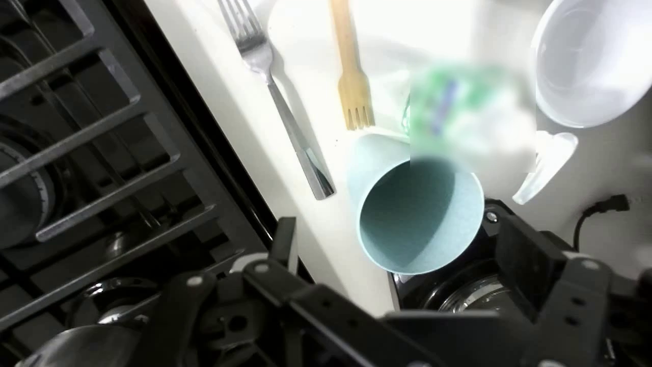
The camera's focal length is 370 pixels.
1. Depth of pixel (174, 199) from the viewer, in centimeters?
Approx. 35.6 centimeters.
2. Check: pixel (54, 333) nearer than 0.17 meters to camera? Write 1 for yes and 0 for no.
0
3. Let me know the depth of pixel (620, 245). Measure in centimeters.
Approx. 46.7 centimeters.
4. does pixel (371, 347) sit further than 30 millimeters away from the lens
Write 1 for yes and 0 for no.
1
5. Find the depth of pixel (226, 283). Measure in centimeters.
Approx. 11.6 centimeters.
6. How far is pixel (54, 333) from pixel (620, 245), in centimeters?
Approx. 67.9 centimeters.
